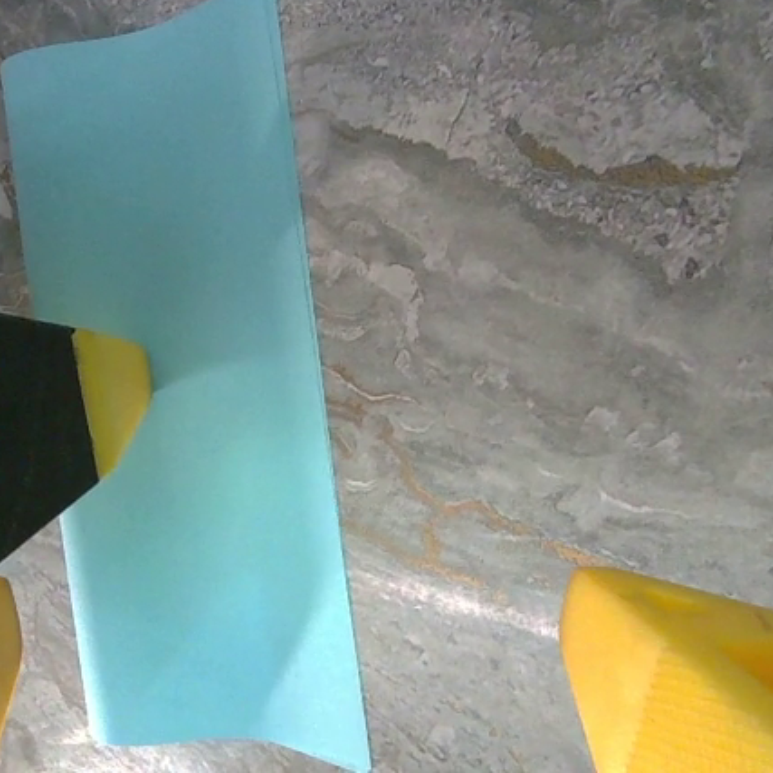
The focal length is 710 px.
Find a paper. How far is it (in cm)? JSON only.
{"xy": [154, 162], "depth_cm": 19.9}
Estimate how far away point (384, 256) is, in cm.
15.6
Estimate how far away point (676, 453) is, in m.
0.12
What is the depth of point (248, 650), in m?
0.20
